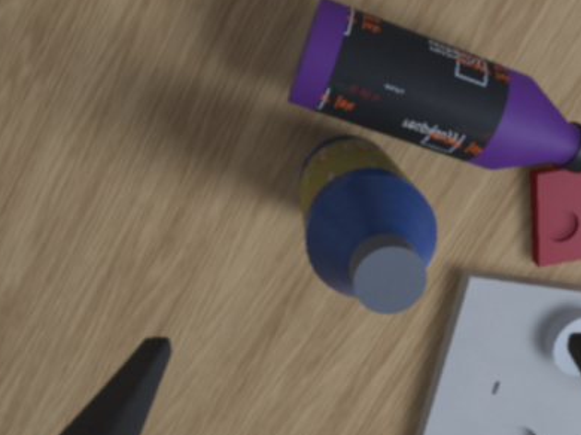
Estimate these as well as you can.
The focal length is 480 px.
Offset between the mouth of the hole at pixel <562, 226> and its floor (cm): 0.3 cm
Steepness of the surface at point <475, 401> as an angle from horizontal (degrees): 0 deg
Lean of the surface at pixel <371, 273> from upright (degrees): 90 deg
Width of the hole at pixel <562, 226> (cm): 2.4 cm
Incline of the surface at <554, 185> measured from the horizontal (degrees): 0 deg
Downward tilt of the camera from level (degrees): 69 deg
